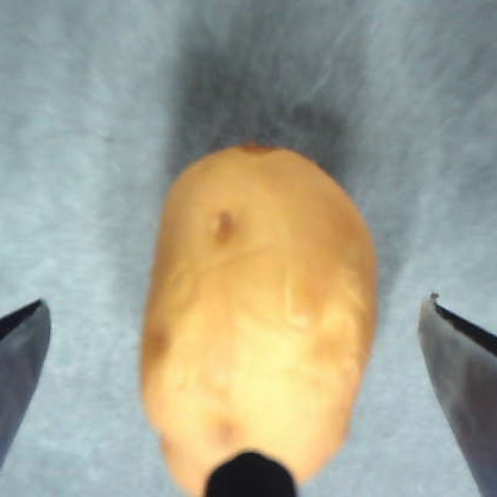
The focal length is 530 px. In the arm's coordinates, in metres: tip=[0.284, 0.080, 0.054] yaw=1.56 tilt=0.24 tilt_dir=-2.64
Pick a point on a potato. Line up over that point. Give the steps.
Potato: pixel (262, 313)
Where the gripper would land: (243, 313)
Error right in the picture ≈ 0.007 m
Error up in the picture ≈ 0.009 m
Picture right, in the arm's axes = (cos(yaw), sin(yaw)) = (cos(1.56), sin(1.56)) = (0.011, 1.000)
Picture up, in the arm's axes = (-sin(yaw), cos(yaw)) = (-1.000, 0.011)
Move = error right × picture right + error up × picture up = 0.007 × (0.011, 1.000) + 0.009 × (-1.000, 0.011) = (-0.009, 0.007) m
New position = tip + move = (0.284, 0.080) + (-0.009, 0.007) = (0.275, 0.087) m
Distance to move = √((-0.009)² + 0.007²) = 0.011 m
Lined up to begin with (within 0.02 m)? 0.011 < 0.02, so yes
